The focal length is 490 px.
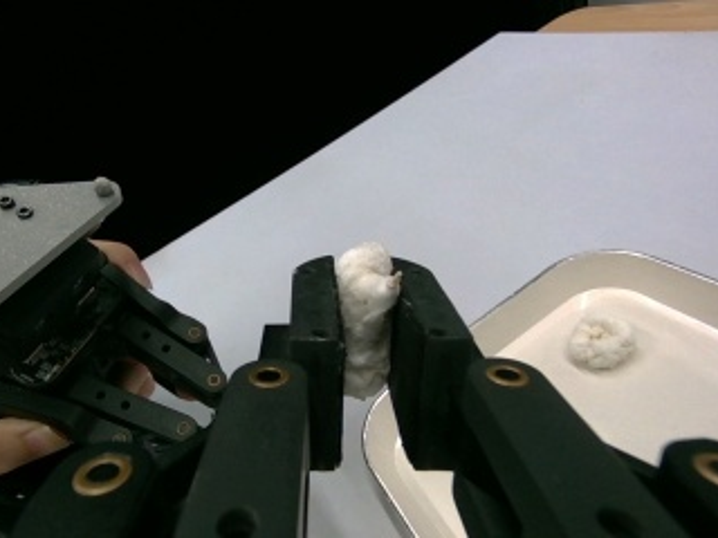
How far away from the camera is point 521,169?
0.342 meters

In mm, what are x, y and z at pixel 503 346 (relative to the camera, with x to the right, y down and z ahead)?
(66, 36, 233)

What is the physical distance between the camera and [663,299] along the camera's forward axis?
0.712 feet

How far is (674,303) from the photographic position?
21.4 cm

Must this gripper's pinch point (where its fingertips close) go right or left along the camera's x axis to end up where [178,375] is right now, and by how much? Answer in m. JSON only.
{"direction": "left", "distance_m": 0.068}

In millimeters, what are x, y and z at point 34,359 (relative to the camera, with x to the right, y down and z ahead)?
(-115, 32, 163)

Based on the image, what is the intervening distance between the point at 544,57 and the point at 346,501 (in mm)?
428

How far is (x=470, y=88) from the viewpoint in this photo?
18.91 inches

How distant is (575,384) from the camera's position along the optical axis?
0.676 feet

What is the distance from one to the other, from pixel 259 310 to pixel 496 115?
0.836 feet

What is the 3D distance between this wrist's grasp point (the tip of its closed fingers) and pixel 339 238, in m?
0.258

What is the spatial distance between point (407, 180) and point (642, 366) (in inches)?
9.20

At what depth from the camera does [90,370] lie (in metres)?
0.177

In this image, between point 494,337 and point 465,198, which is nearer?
point 494,337

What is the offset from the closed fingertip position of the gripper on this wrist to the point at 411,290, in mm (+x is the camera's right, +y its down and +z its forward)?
(11, -2, -19)

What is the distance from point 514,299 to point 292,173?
12.72 inches

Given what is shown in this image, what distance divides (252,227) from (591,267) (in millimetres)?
293

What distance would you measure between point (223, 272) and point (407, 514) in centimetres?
26.8

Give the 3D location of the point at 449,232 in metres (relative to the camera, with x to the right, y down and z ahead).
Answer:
(0.058, -0.024, 0.322)

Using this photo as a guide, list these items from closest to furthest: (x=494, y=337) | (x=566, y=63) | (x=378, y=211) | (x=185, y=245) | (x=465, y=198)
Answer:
(x=494, y=337) < (x=465, y=198) < (x=378, y=211) < (x=566, y=63) < (x=185, y=245)

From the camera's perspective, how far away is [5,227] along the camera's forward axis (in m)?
0.135

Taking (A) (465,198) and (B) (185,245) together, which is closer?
(A) (465,198)

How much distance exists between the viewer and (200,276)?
16.19 inches

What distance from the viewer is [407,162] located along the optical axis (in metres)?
0.419

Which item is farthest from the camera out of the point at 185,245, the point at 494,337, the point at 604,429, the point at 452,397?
the point at 185,245

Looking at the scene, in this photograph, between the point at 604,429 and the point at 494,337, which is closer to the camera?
the point at 604,429

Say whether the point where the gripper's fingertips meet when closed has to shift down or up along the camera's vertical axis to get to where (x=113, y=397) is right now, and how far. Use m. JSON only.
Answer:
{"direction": "down", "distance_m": 0.041}
